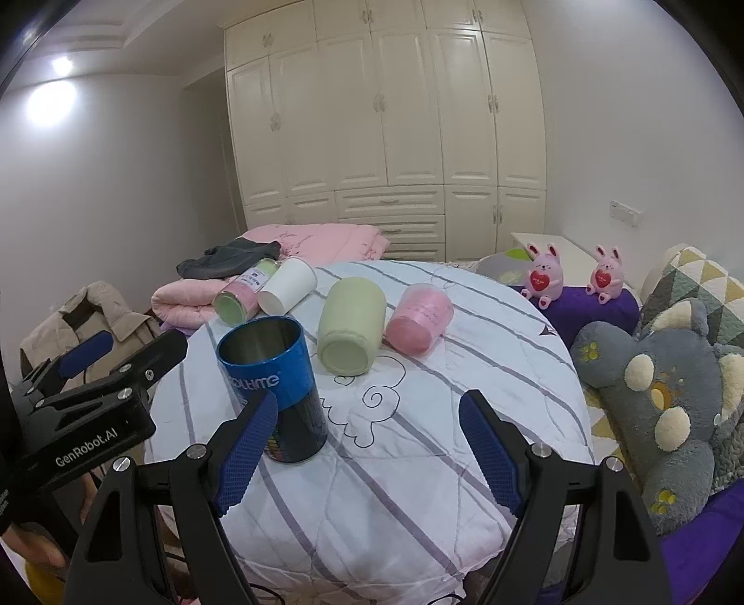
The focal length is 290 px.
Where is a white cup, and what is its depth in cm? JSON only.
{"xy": [295, 278], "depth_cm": 43.7}
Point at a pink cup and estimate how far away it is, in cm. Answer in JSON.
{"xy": [424, 309], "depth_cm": 31.1}
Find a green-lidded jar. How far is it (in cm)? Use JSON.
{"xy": [352, 320], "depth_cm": 29.4}
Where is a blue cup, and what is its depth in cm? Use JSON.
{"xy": [285, 366], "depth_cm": 17.4}
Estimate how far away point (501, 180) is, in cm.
170.2
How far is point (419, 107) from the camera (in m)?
1.532
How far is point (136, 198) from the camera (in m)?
1.827
